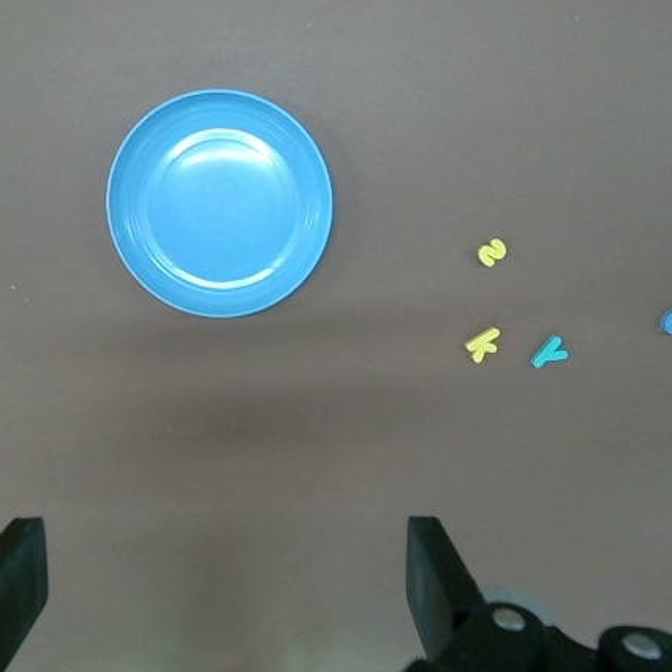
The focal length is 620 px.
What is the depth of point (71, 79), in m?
0.539
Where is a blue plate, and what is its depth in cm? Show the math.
Location: (218, 182)
Edges: (218, 90), (218, 317)
Span in pixels = 317 - 90 = 227 px
Real span: about 19.8 cm
Depth = focal length * real span / span in pixels = 620 * 19.8 / 227 = 54.1 cm
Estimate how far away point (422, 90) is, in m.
0.539
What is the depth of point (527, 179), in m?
0.552
